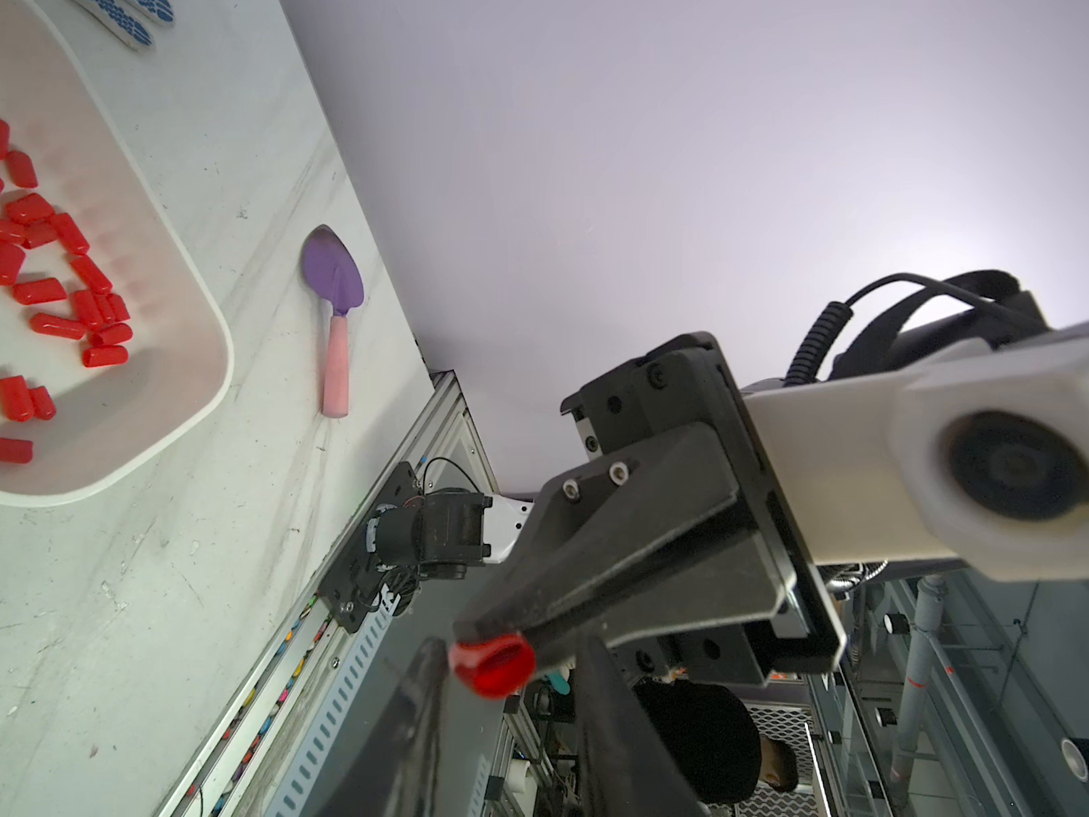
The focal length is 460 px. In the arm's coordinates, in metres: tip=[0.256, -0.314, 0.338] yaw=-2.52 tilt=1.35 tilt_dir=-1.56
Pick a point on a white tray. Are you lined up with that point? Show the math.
White tray: at (128, 406)
Going straight down, the gripper lands at: (520, 662)
Offset right in the image ~ 0.065 m (as if seen from straight overhead; perspective puts the point's pixel left of the landing spot)
Offset up in the image ~ 0.139 m
Image right, in the arm's axes = (cos(yaw), sin(yaw)) = (cos(-2.52), sin(-2.52)) = (-0.813, -0.582)
Image up, in the arm's axes = (-sin(yaw), cos(yaw)) = (0.582, -0.813)
Move = offset right * image right + offset up * image up = 0.065 * (-0.813, -0.582) + 0.139 * (0.582, -0.813) = (0.028, -0.151) m
Target = tip + move = (0.256, -0.314) + (0.028, -0.151) = (0.284, -0.465) m
Distance to move = sqrt(0.028**2 + (-0.151)**2) = 0.154 m
Lined up (within 0.02 m)? 0.154 >= 0.02, so no
